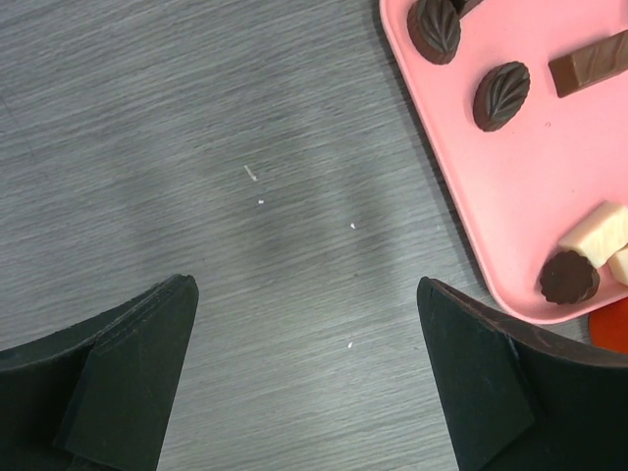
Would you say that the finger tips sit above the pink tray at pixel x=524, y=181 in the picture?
No
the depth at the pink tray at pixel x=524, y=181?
217 mm
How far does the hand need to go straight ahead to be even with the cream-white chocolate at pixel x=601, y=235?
49 mm
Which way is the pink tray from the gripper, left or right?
Right
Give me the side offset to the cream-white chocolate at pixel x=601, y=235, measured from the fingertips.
Right: 157 mm
